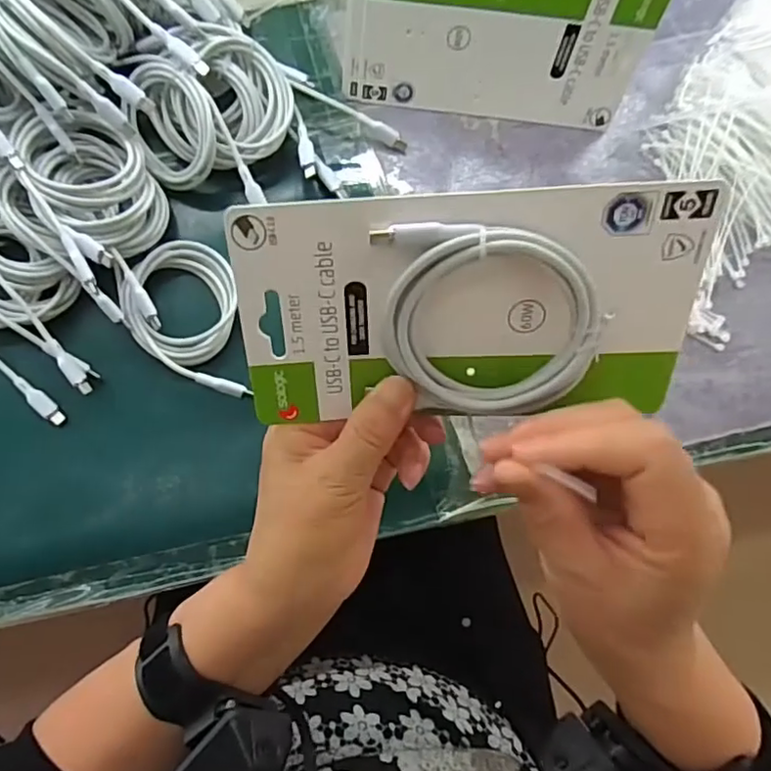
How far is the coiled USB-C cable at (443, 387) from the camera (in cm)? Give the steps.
Opposite edges: (383, 321), (600, 321)
Real span ≈ 8.5 cm
Apparent span = 600 - 383 = 217 px
Focal length ≈ 600 px
Depth = focal length × real span / apparent span = 600 × 8.5 / 217 = 23.5 cm
